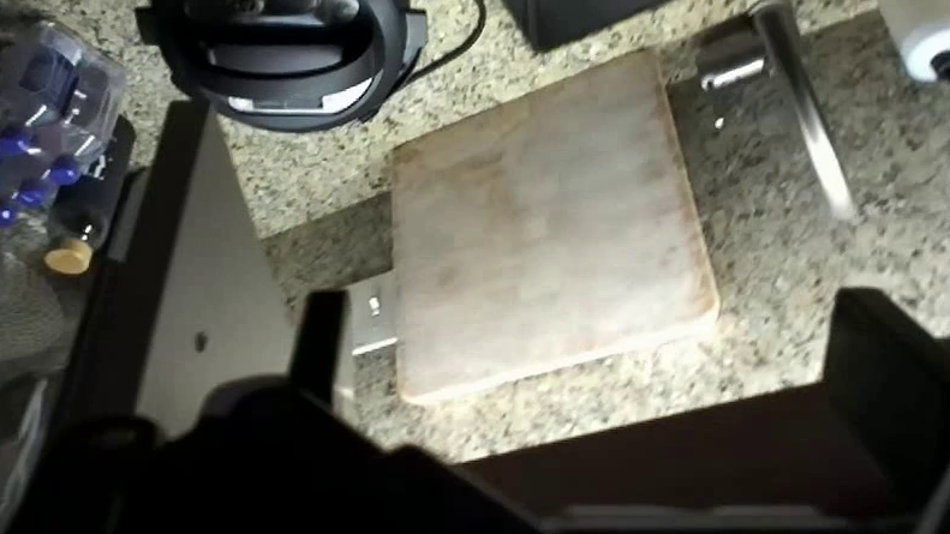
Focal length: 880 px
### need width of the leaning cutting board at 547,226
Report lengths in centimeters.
37 centimeters

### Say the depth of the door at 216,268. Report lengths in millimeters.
357 millimeters

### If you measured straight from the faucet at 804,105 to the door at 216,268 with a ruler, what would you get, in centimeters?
56 centimeters

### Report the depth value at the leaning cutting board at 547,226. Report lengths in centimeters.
102 centimeters

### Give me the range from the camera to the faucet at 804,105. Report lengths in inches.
29 inches

